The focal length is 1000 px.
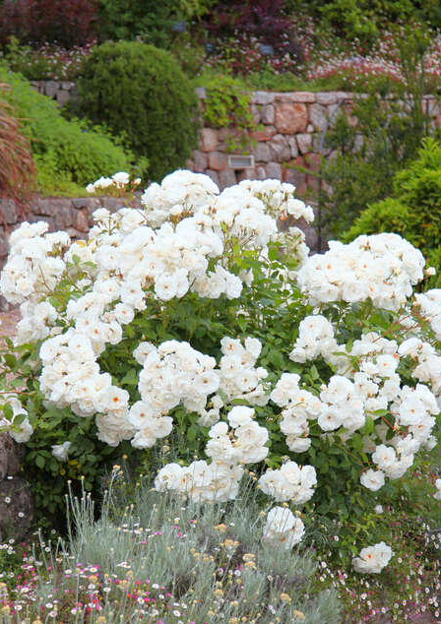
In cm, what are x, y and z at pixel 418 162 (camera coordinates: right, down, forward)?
(138, -104, 706)

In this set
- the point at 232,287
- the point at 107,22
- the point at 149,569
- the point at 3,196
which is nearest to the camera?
the point at 149,569

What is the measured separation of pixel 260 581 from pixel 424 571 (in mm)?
1326

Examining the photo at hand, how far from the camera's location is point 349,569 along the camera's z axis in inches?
162

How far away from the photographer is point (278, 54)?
44.8ft

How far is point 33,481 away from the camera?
13.8 ft

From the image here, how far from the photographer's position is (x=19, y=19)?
11340 millimetres

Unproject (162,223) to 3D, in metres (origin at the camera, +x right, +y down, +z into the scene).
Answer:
(-0.25, -0.38, 4.36)

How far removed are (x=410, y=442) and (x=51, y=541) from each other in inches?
61.2

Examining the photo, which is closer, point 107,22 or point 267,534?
point 267,534

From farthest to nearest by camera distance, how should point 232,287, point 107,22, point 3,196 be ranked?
point 107,22, point 3,196, point 232,287

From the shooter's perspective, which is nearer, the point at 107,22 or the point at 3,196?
the point at 3,196

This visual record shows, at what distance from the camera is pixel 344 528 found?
402 centimetres

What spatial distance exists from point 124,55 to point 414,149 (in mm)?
3059

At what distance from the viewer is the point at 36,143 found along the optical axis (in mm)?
8951

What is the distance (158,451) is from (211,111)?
8.06m

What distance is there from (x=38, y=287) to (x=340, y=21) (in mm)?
12032

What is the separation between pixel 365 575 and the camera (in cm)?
413

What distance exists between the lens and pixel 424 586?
4294 mm

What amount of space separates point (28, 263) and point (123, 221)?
0.48m

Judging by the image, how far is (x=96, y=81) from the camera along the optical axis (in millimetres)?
9793

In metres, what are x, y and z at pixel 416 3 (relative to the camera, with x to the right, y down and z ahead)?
(3.07, -4.83, 16.00)

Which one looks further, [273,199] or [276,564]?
[273,199]
